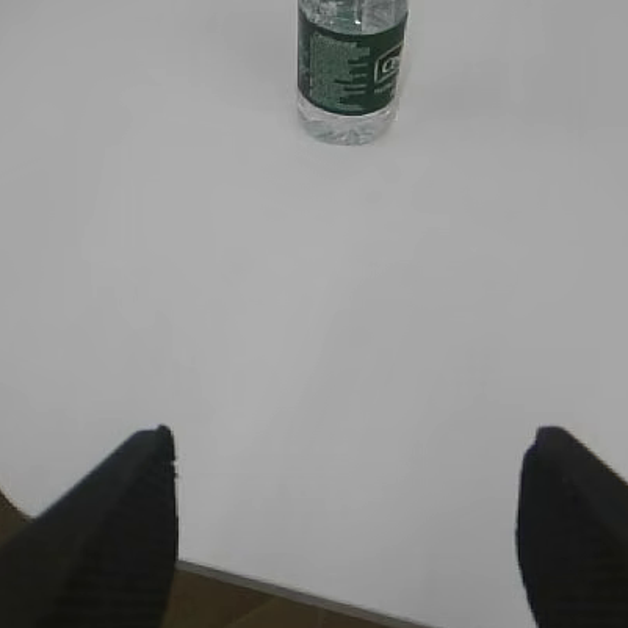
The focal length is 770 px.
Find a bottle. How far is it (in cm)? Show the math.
Position in the image: (353, 58)
Edge pixels: (298, 44), (405, 46)
Span in pixels = sqrt((405 - 298)^2 + (46 - 44)^2) = 107 px
Real span ≈ 5.9 cm
Distance = focal length * real span / span in pixels = 770 * 5.9 / 107 = 42.5 cm
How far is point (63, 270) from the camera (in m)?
0.401
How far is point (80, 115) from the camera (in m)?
0.467
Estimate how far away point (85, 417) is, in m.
0.356
